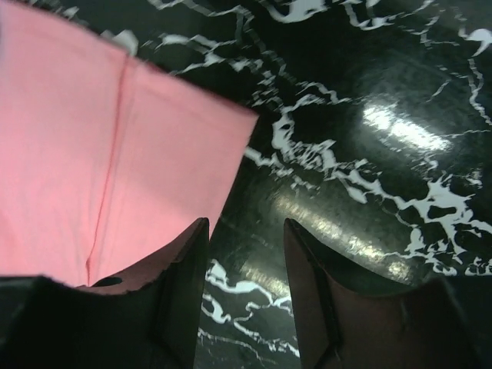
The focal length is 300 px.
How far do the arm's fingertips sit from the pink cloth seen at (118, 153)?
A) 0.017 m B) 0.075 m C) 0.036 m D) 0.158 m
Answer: D
